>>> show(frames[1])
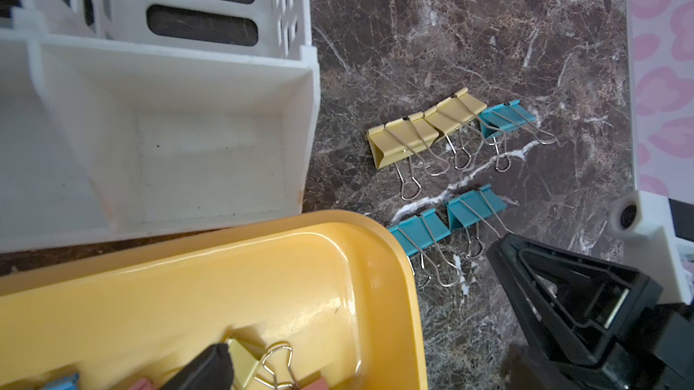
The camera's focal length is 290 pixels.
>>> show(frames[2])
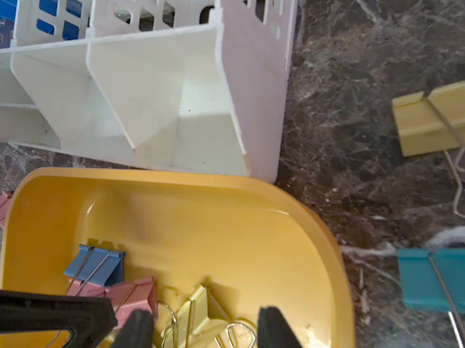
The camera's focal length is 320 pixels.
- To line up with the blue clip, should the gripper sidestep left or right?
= left
